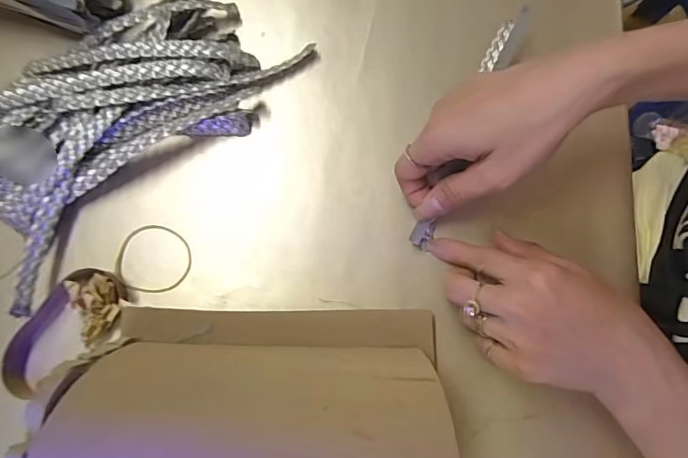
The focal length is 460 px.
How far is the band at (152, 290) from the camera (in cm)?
32.5
